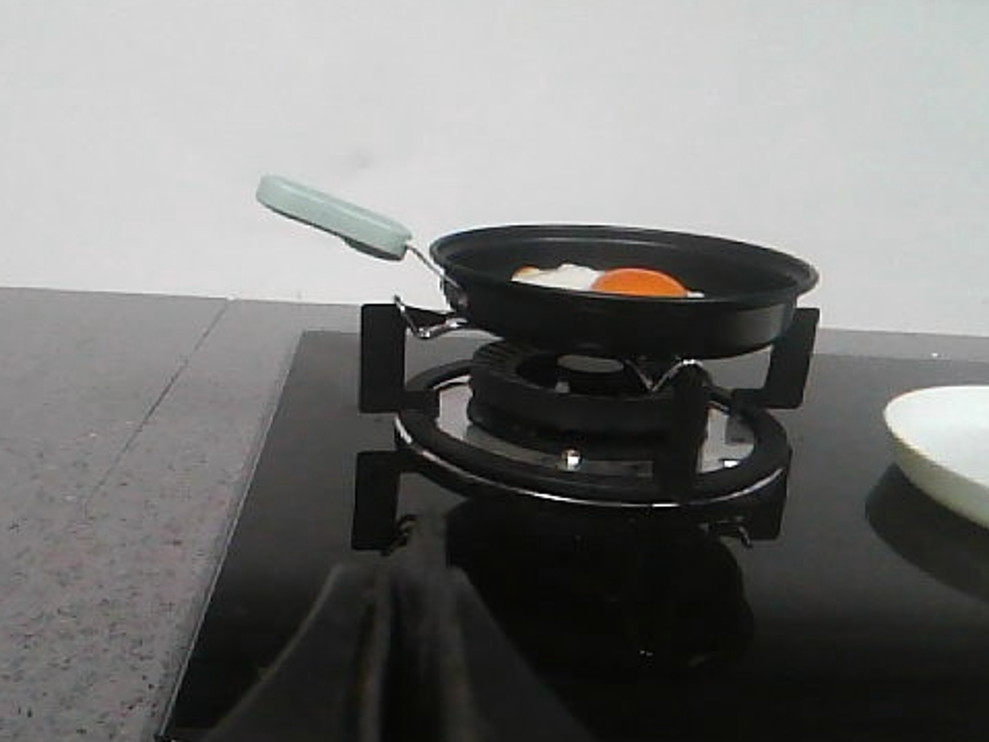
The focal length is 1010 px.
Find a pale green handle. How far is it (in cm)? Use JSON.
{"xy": [337, 215], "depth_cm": 39.8}
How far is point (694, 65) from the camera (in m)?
0.682
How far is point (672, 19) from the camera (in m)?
0.672
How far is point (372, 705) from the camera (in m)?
0.093
